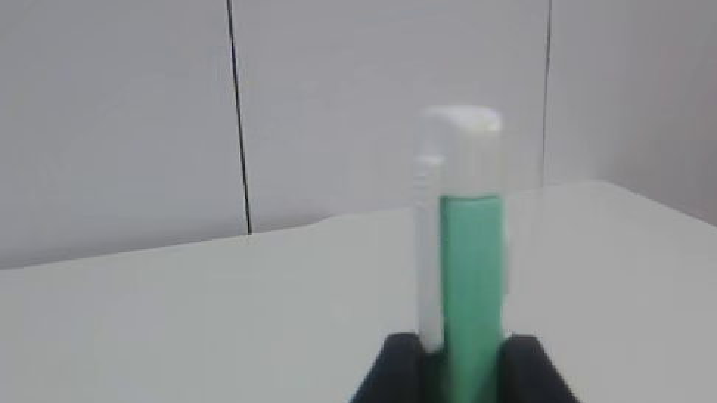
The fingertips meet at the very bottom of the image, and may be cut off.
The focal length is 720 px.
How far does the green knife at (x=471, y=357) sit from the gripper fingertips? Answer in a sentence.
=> The green knife at (x=471, y=357) lies roughly 10 mm from the fingertips.
